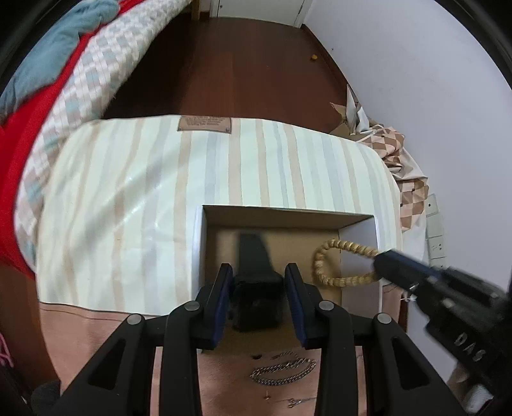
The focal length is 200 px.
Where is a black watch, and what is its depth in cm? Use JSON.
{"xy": [256, 288], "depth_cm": 9.9}
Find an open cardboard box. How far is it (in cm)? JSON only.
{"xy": [358, 220], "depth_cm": 20.2}
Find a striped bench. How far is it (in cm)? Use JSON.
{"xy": [127, 198], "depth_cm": 19.5}
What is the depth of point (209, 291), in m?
0.092
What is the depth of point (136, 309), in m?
0.172
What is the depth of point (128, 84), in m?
0.720
